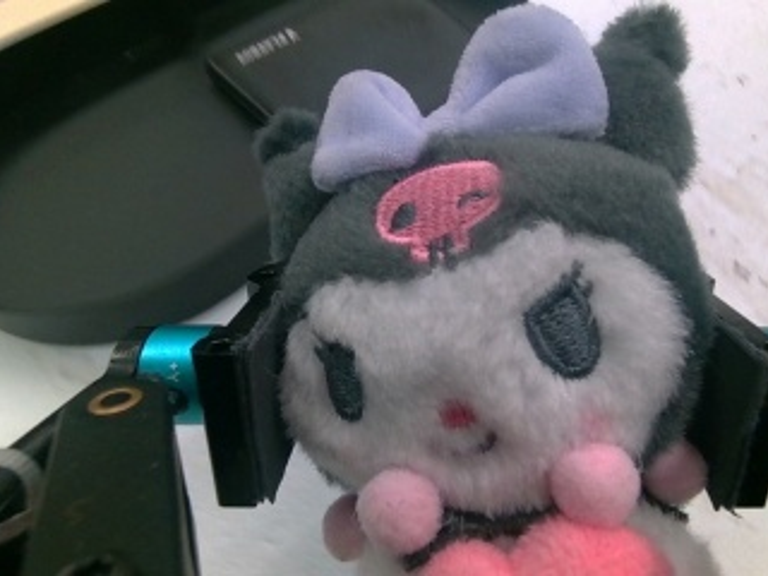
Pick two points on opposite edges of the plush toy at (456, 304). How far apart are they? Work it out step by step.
Actual size ≈ 6.1 cm
Edge pixels: (286, 321), (706, 281)
Apparent size = √((706 - 286)² + (321 - 281)²) = 422 px
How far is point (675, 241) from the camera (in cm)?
7.0
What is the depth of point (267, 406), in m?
0.08
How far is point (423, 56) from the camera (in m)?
0.25
